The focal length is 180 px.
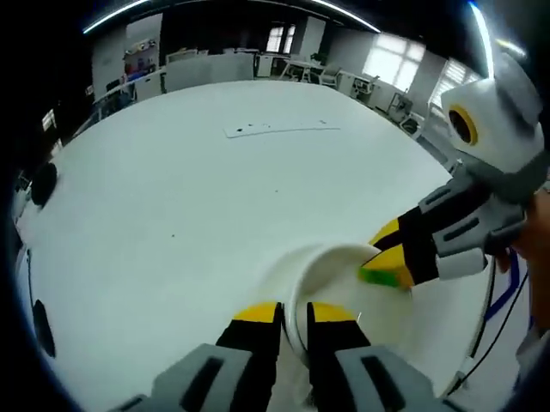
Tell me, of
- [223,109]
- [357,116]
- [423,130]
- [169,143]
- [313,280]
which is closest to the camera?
[313,280]

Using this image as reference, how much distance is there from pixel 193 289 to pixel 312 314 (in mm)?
124

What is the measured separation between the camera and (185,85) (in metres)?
0.59

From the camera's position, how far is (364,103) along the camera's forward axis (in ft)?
11.75

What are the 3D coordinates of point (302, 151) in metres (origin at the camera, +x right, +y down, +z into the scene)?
(0.025, -0.129, 0.322)

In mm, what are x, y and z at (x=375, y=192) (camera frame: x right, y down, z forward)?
(151, -49, 291)

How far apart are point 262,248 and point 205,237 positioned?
66mm

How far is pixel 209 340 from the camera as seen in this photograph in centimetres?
12.6

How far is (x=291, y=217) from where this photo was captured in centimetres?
22.5

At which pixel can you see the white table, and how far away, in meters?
(215,215), 0.207 meters

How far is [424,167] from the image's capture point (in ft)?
1.44

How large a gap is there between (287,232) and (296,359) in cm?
13.9

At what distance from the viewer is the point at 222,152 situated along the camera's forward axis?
28.2 cm

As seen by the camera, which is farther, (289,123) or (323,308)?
(289,123)

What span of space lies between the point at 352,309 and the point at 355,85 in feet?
15.14

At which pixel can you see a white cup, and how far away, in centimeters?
(337, 273), 12.4 centimeters

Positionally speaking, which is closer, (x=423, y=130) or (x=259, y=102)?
(x=259, y=102)

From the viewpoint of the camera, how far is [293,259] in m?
0.18

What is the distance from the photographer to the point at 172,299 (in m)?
0.14
